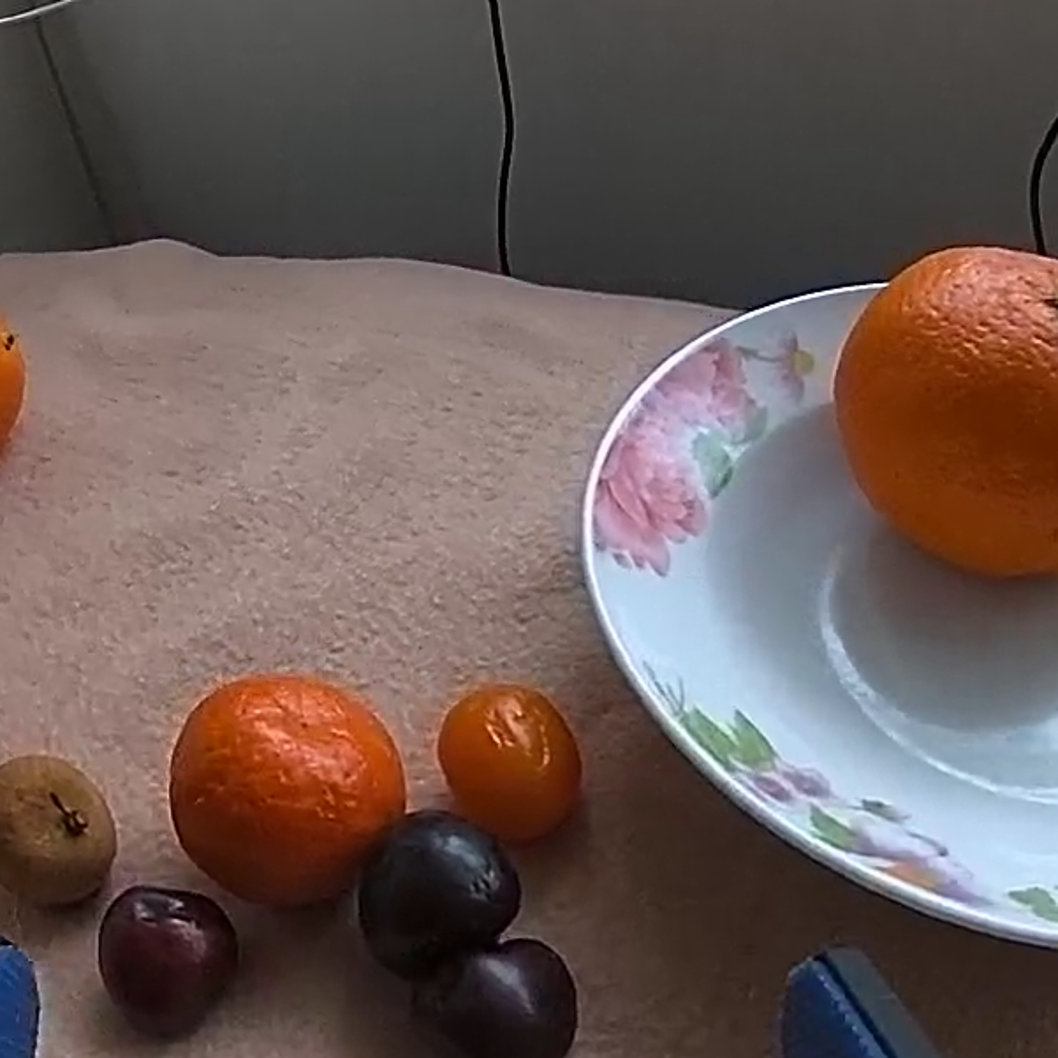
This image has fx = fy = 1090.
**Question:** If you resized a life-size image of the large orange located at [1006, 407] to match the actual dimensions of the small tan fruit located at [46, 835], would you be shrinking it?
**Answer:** yes

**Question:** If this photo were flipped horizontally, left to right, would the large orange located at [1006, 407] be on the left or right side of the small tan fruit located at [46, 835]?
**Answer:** left

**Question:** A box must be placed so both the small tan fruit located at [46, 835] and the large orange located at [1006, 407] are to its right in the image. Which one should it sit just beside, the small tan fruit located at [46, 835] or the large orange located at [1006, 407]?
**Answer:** the small tan fruit

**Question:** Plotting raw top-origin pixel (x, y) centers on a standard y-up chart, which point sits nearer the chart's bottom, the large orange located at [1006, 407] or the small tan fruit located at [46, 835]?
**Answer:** the large orange

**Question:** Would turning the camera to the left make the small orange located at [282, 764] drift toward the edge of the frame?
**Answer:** no

